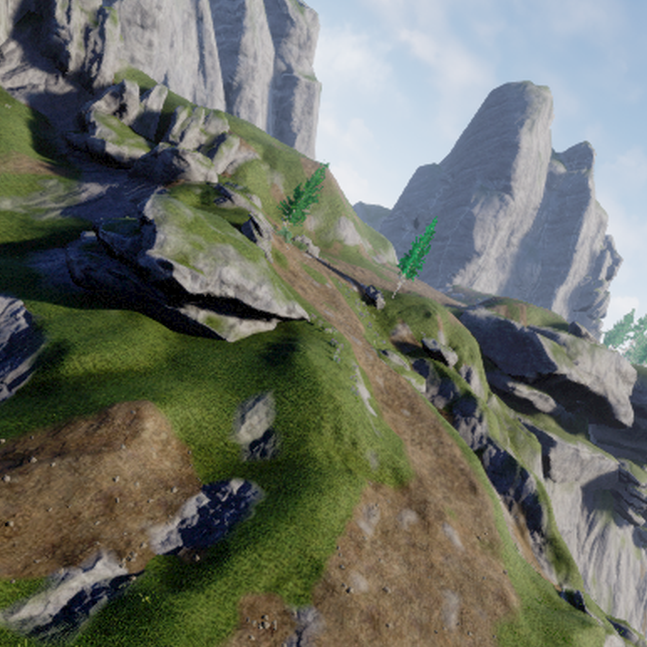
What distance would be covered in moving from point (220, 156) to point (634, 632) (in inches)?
2460

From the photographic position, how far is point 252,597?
19591mm

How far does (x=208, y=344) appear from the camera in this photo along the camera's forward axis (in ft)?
116

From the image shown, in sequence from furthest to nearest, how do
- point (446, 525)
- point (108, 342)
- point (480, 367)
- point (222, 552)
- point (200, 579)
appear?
point (480, 367)
point (108, 342)
point (446, 525)
point (222, 552)
point (200, 579)

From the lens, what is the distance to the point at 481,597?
24574 millimetres

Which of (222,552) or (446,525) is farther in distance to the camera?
(446,525)

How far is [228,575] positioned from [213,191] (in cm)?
4229

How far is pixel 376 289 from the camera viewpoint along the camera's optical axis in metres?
63.2

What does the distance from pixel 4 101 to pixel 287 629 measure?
221 feet

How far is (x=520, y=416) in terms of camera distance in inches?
2650

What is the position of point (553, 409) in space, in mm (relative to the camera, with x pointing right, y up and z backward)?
(31158, -11712, -69297)

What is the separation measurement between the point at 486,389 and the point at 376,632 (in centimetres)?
4571

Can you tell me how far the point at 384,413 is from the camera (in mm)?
37223

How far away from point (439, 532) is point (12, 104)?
215 feet

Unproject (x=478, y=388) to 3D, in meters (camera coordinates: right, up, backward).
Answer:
(18.18, -7.61, -60.68)

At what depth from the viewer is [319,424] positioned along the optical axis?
1203 inches

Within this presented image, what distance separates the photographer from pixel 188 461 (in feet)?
88.4

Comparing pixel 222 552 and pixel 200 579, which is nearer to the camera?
pixel 200 579

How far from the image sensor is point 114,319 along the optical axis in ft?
114

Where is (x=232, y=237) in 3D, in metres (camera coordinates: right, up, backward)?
(-6.35, 6.04, -39.45)

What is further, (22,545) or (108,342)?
(108,342)

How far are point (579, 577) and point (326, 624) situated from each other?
2943 cm

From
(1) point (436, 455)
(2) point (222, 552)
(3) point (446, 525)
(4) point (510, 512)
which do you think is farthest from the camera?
(4) point (510, 512)
